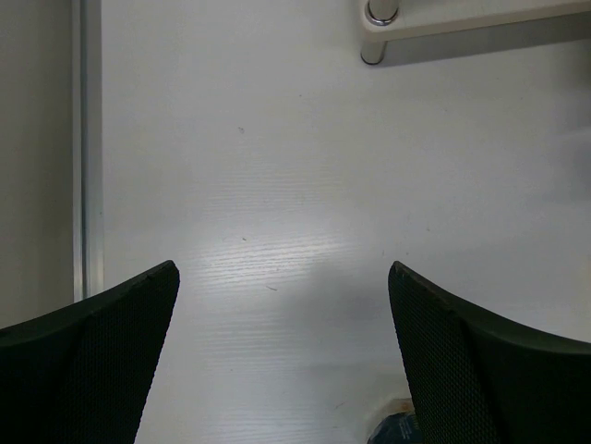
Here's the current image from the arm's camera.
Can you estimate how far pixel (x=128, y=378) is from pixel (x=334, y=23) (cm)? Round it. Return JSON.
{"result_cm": 40}

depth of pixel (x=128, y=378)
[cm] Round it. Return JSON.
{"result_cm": 11}

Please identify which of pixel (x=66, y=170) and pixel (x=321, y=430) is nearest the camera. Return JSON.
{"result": "pixel (x=321, y=430)"}

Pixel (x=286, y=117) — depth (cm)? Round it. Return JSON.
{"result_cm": 38}

